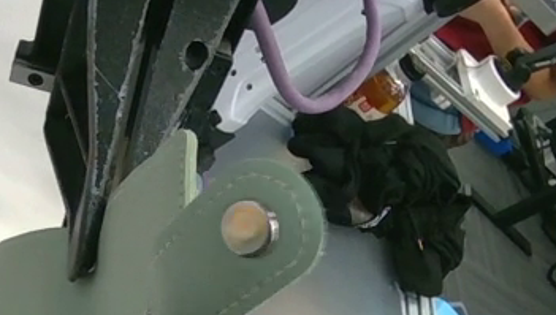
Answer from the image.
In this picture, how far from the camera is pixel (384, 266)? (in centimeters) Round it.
Approx. 99 cm

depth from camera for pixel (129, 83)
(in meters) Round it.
Approx. 0.22 m

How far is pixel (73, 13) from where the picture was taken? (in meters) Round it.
Approx. 0.24 m

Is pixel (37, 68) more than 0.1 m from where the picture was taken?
Yes

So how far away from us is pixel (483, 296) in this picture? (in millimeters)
Approx. 3170 mm

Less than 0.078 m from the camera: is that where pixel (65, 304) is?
No

